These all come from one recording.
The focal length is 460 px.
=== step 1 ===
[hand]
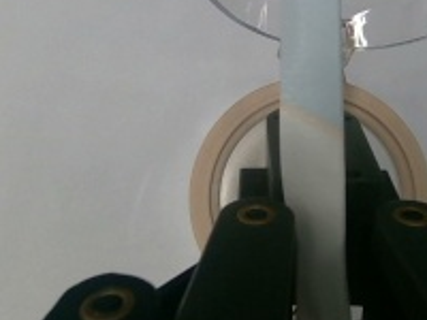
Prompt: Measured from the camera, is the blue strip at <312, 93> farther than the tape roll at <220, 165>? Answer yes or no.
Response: No

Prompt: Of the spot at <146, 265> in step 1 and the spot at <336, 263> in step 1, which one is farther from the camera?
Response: The spot at <146, 265> in step 1 is further.

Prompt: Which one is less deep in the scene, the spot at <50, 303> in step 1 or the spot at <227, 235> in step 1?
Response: It looks like the spot at <227, 235> in step 1 is nearer.

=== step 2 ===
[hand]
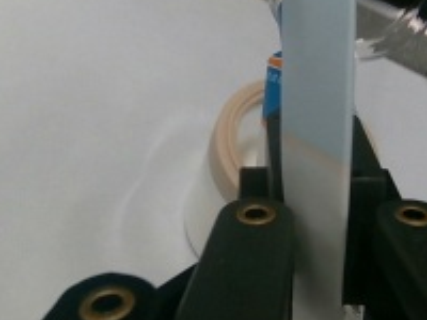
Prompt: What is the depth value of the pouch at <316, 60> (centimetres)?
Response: About 8.2 centimeters.

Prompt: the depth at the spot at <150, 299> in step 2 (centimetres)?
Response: 6.5 centimeters from the camera.

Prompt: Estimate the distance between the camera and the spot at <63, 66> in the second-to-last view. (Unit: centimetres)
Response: 25.0 centimeters from the camera.

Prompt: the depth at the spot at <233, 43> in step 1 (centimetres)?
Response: That's 24.9 centimeters.

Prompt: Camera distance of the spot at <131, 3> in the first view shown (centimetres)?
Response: Its depth is about 25.2 centimeters.

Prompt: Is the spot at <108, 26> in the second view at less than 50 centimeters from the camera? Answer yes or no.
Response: Yes

